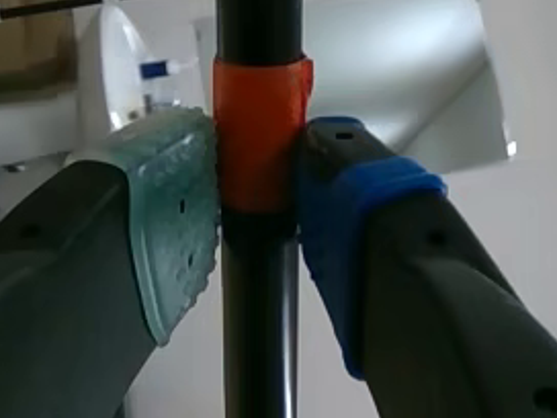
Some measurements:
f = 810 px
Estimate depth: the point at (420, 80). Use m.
Estimated at 2.591 m.
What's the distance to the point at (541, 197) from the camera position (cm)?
About 256.2 cm from the camera.
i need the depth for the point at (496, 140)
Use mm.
The point at (496, 140) sits about 2589 mm away.
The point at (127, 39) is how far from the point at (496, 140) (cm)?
Around 121.2 cm.
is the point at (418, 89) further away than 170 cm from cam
Yes.
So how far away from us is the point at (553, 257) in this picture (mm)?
The depth is 2547 mm.
